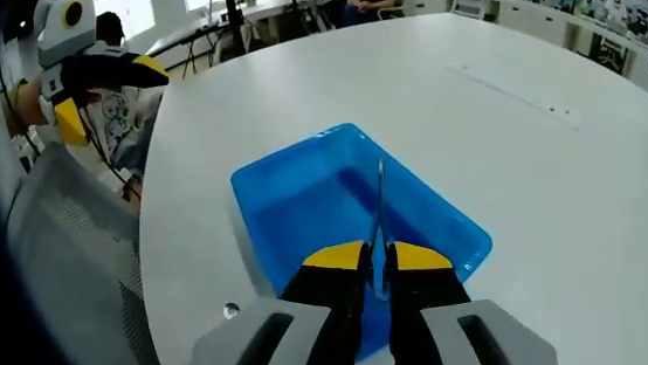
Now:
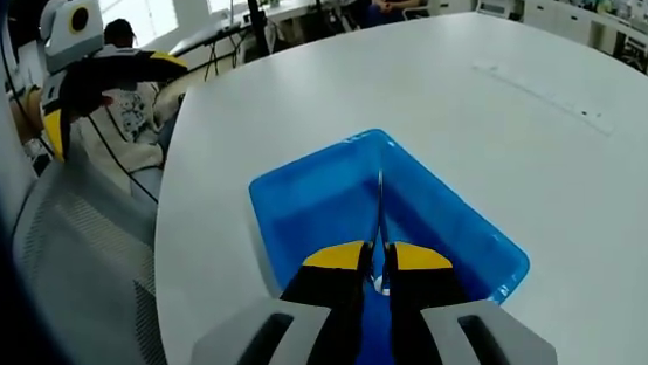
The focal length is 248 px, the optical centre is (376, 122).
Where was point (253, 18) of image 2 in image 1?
[230, 17]
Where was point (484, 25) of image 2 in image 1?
[459, 26]
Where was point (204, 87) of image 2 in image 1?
[183, 84]
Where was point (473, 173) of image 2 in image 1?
[441, 165]
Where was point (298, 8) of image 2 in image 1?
[275, 7]
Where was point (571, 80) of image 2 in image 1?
[541, 78]
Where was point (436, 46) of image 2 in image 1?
[409, 46]
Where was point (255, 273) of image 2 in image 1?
[238, 261]
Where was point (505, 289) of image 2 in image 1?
[470, 265]
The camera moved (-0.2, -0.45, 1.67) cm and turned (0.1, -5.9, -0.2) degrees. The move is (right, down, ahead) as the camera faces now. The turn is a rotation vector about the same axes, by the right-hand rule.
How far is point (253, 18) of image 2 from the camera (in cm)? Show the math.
Same point in image 1: (230, 17)
Lens distortion: too large to triangulate
Depth by eye ≈ 73.5 cm
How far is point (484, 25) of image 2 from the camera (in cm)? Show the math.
Same point in image 1: (459, 26)
Lens distortion: too large to triangulate
Depth by eye ≈ 77.0 cm
